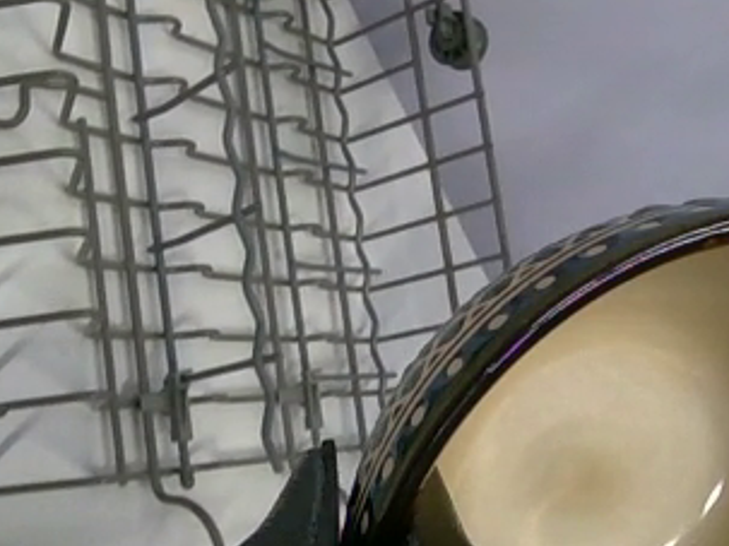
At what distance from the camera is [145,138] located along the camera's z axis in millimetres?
424

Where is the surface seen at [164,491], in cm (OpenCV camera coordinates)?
(-8.2, 9.1, 38.8)

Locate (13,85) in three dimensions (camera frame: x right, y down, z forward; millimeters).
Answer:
(-136, -72, 383)

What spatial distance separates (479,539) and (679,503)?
0.126 feet

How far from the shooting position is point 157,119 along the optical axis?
0.438 meters

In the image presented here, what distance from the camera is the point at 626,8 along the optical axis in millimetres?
565

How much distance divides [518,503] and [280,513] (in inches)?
2.42

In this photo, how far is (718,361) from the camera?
6.16 inches

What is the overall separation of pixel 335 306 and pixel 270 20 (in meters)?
0.156

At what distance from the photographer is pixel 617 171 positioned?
62.5 cm

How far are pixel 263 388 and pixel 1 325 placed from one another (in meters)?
0.137

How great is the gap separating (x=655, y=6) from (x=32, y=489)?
0.431m

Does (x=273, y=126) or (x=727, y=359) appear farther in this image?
(x=273, y=126)

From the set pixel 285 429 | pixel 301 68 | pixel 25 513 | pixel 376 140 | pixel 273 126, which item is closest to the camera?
pixel 25 513

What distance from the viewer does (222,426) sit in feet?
1.406

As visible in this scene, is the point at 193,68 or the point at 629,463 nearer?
the point at 629,463

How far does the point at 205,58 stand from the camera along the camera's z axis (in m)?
0.474

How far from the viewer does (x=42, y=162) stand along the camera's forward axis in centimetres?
38.4

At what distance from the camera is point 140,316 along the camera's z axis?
40.0cm

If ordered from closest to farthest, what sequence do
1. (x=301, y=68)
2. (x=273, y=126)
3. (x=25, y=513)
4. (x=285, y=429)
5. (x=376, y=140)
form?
(x=25, y=513) < (x=285, y=429) < (x=273, y=126) < (x=301, y=68) < (x=376, y=140)

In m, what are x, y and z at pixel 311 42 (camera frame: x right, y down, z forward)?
(-0.028, -0.126, 0.538)

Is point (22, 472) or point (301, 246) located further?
point (301, 246)

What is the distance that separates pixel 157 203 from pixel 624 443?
29.7 centimetres
